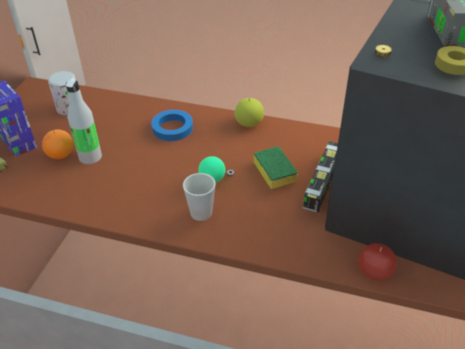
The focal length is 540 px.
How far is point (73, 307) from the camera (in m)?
0.954
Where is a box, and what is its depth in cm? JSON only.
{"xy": [320, 179], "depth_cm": 129.5}
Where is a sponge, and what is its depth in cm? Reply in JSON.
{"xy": [275, 167], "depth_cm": 134.7}
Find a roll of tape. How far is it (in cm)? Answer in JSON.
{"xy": [451, 59], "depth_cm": 92.8}
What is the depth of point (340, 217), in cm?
118.8
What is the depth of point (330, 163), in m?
1.339
